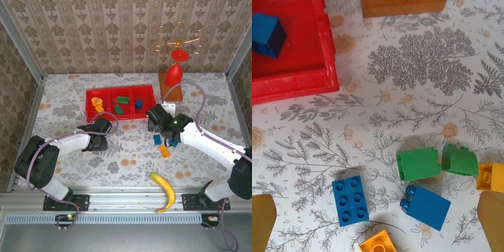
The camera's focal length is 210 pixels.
Quick one: how much further out is pixel x=465, y=215 than pixel x=491, y=193 in mm? Digits only.
Answer: 153
How far apart, point to point, are pixel x=369, y=24 and pixel x=465, y=215 in mm? Digits only.
Answer: 283
Determine whether the blue lego at pixel x=264, y=34 is positioned at a distance of less than 100 mm from the camera. Yes or no?
Answer: No
Quick one: pixel x=355, y=224 nearer the lens than pixel x=314, y=61? Yes or no?
Answer: Yes
Depth reading at pixel x=369, y=24 in mm? Digits only.
Answer: 296
Estimate depth: pixel x=403, y=28. In mm, please. Digits only.
Answer: 297
Check whether the distance from the camera to pixel x=393, y=123 is below 100 mm. Yes or no?
Answer: No
